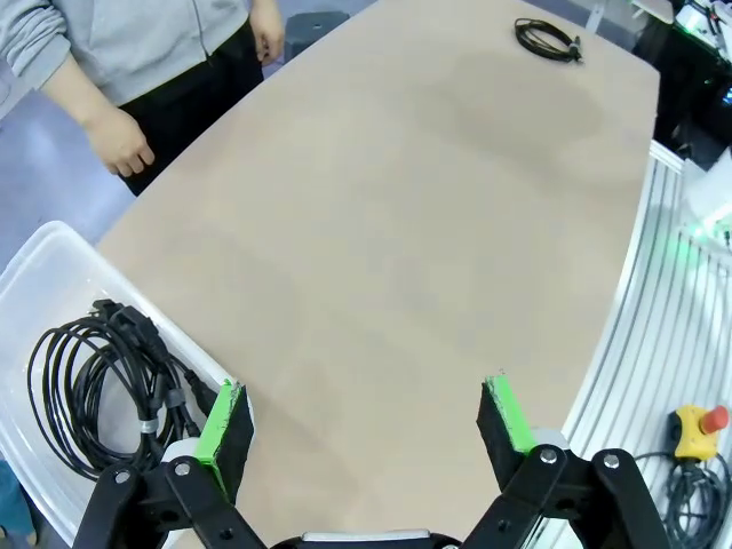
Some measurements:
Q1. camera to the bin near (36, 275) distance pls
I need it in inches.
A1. 14.3

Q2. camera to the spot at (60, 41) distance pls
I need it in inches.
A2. 15.9

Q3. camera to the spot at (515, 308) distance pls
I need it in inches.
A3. 17.4

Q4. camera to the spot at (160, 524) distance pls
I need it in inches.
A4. 3.4

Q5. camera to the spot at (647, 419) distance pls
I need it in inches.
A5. 20.5

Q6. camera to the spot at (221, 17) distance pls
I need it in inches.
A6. 23.8

